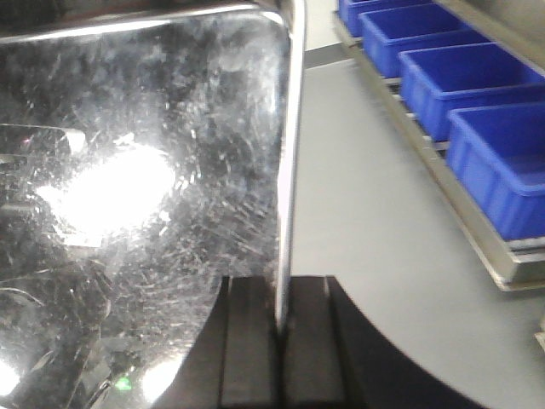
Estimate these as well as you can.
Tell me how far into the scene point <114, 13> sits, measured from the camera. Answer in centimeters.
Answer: The camera is 18.7 centimeters from point <114, 13>.
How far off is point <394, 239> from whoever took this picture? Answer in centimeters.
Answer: Somewhere near 107.4 centimeters.
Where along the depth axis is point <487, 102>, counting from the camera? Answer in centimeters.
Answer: Somewhere near 142.4 centimeters.
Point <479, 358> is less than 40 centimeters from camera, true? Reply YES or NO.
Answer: NO
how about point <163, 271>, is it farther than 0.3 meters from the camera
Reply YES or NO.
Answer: NO
